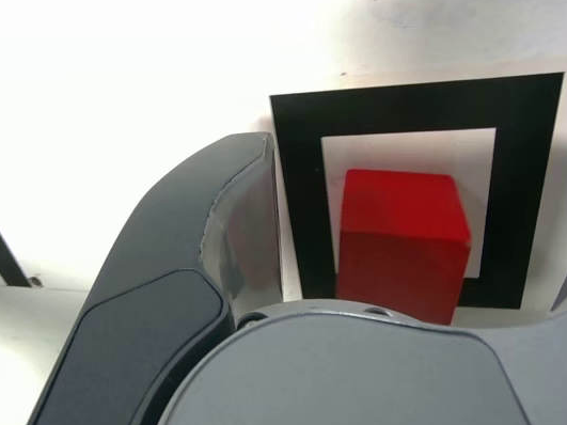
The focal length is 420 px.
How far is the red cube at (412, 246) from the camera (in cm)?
12.7
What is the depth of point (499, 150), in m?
0.149
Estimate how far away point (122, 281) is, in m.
0.076
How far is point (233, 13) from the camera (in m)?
0.145
